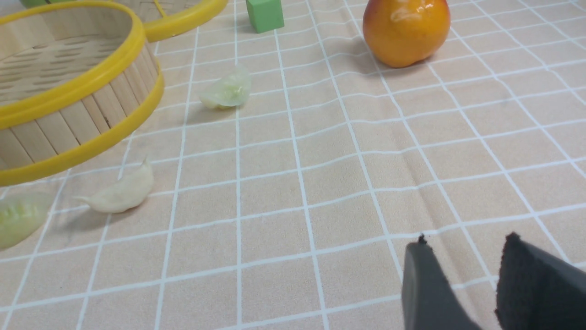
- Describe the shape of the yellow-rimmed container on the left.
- It is round, with low upright sides.
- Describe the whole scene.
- A pale surface with a grid of light lines holds a few small whitish and pale green pieces that look like dumplings. Round yellow-rimmed containers sit at the left and top left, with a small green object at the top and a shiny orange rounded object at the upper right. Dark gripper fingertips show at the bottom right.
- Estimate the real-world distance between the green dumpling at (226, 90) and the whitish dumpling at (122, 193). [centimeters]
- 14.4 cm.
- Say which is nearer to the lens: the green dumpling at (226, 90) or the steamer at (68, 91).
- The steamer.
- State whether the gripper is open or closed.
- Nearly closed, with a narrow gap.
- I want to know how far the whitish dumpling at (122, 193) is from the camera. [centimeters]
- 30.1 cm.
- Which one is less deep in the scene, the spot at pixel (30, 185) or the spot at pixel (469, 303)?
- The spot at pixel (469, 303).
